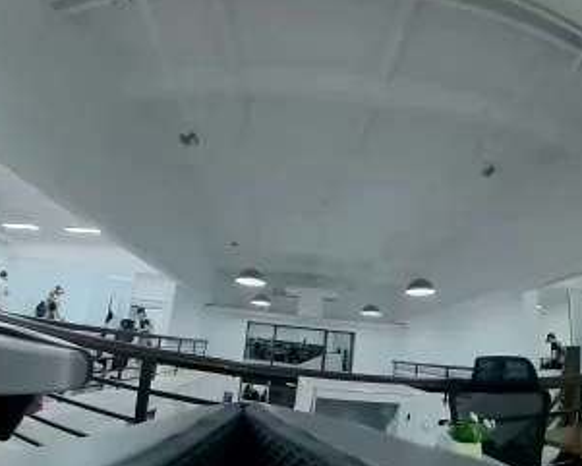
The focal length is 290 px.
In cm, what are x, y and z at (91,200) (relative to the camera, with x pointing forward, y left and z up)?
(269.7, 211.1, 39.2)

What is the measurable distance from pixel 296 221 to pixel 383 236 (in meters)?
1.694

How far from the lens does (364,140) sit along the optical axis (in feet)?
11.197

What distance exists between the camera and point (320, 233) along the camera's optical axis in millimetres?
5695

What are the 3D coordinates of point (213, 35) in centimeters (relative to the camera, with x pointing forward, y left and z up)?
(226.2, 62.5, 173.9)

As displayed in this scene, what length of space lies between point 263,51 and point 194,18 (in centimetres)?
67.2

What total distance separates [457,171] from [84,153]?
14.491 ft

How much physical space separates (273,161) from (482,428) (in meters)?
3.653

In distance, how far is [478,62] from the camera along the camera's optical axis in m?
2.303

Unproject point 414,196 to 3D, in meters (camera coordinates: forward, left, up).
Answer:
(4.348, -1.877, 0.569)

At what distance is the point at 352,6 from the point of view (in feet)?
6.656

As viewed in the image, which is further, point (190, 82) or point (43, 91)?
point (190, 82)

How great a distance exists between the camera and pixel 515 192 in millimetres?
3875

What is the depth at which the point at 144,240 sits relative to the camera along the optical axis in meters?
3.812

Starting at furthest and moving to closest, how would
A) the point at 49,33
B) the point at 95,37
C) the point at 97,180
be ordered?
the point at 97,180 > the point at 95,37 > the point at 49,33

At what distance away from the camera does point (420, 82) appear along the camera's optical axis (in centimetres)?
263.2

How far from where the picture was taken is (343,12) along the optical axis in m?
2.081

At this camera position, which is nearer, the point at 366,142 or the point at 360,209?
the point at 366,142

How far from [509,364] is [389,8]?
2495 mm

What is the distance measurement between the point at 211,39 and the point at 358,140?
1.958m

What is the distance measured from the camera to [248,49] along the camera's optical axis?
95.33 inches

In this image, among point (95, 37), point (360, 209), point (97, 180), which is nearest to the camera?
point (95, 37)
